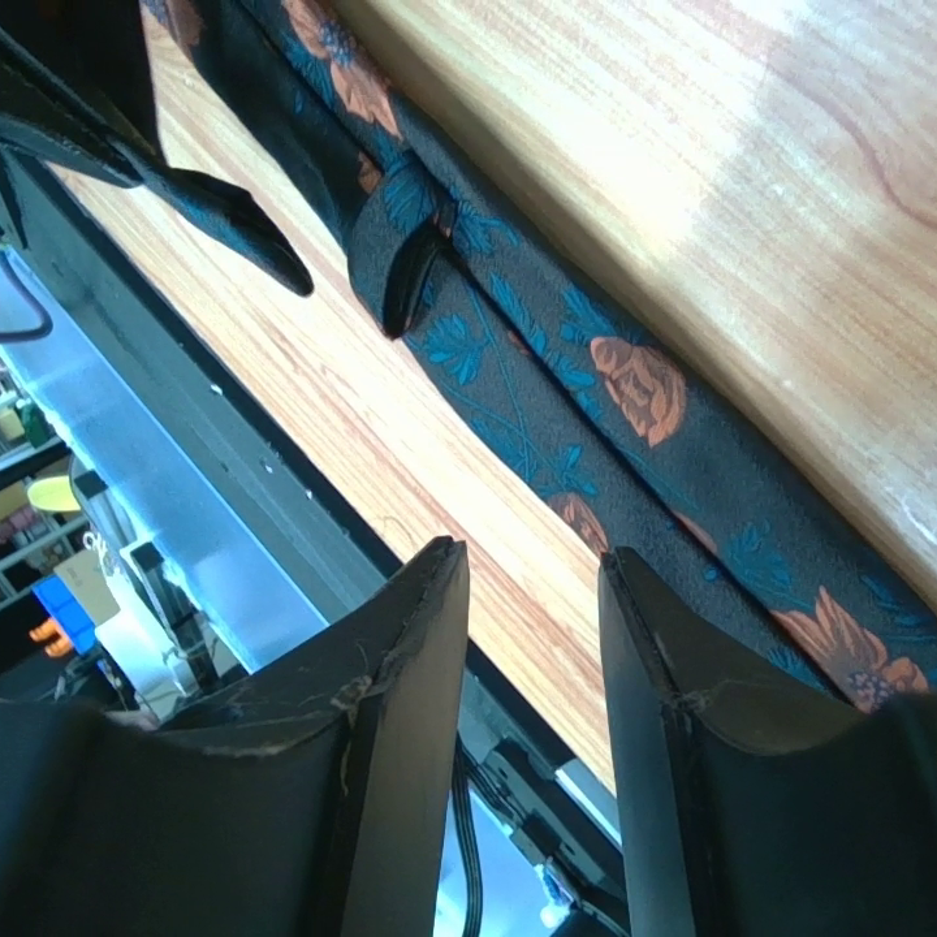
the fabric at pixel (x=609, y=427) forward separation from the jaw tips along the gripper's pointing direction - 3 cm.
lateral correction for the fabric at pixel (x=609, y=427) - Right.
